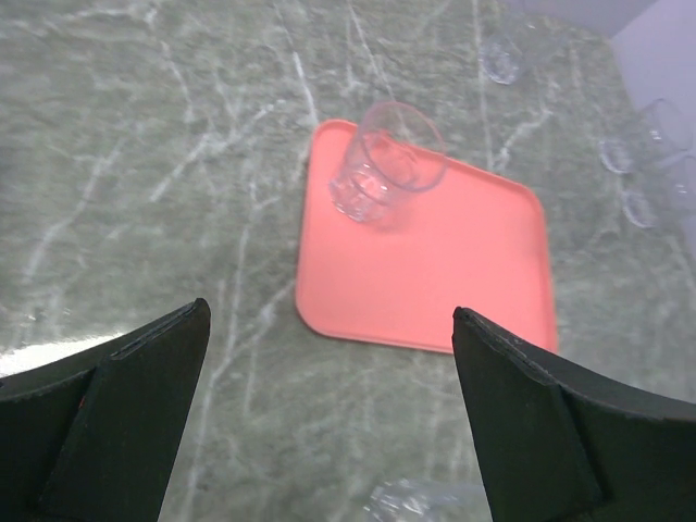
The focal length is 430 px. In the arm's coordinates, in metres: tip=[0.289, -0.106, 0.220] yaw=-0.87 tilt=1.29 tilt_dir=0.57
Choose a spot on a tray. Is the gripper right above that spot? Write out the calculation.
Tray: at (435, 283)
Where the gripper would land: (225, 377)
Gap right in the image ≈ 0.198 m
Gap up in the image ≈ 0.106 m
Image right, in the arm's axes = (cos(yaw), sin(yaw)) = (cos(-0.87), sin(-0.87)) = (0.645, -0.764)
Image up, in the arm's axes = (-sin(yaw), cos(yaw)) = (0.764, 0.645)
Move = gap right × image right + gap up × image up = 0.198 × (0.645, -0.764) + 0.106 × (0.764, 0.645) = (0.209, -0.083) m
Target = tip + move = (0.289, -0.106) + (0.209, -0.083) = (0.498, -0.189) m
Distance to move = √(0.209² + (-0.083)²) = 0.225 m
Lined up (within 0.02 m)? 0.225 ≥ 0.02, so no
